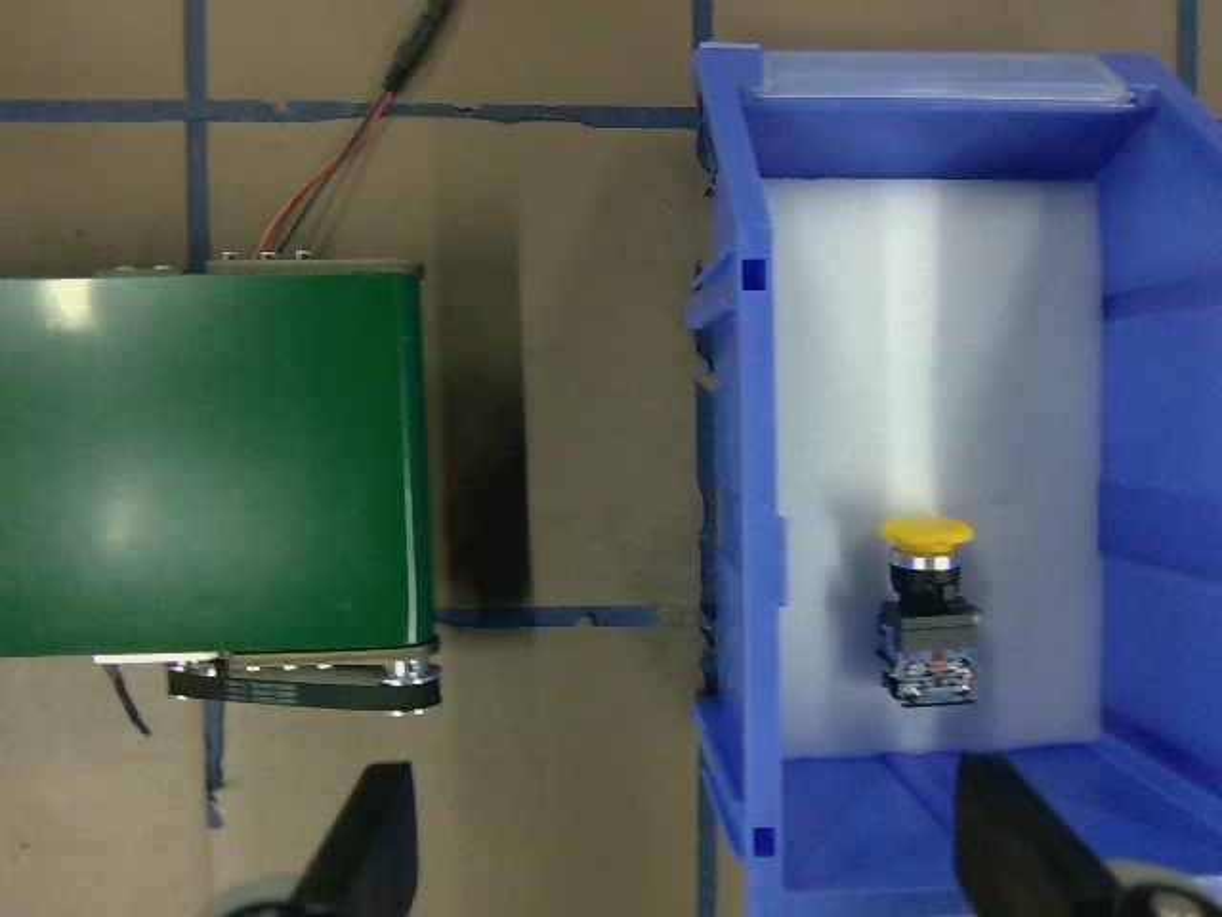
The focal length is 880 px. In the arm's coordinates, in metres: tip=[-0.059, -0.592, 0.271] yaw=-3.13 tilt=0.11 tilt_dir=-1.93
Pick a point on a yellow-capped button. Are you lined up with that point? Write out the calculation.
Yellow-capped button: pixel (923, 535)
Going straight down, the gripper lands at: (620, 586)
Error right in the picture ≈ 0.125 m
Error up in the picture ≈ 0.028 m
Picture right, in the arm's axes = (cos(yaw), sin(yaw)) = (cos(-3.13), sin(-3.13)) = (-1.000, -0.012)
Picture up, in the arm's axes = (-sin(yaw), cos(yaw)) = (0.012, -1.000)
Move = error right · picture right + error up · picture up = 0.125 · (-1.000, -0.012) + 0.028 · (0.012, -1.000) = (-0.125, -0.030) m
Target = tip + move = (-0.059, -0.592) + (-0.125, -0.030) = (-0.184, -0.622) m
Length of the move = √((-0.125)² + (-0.030)²) = 0.129 m
Lined up (within 0.02 m)? 0.129 ≥ 0.02, so no
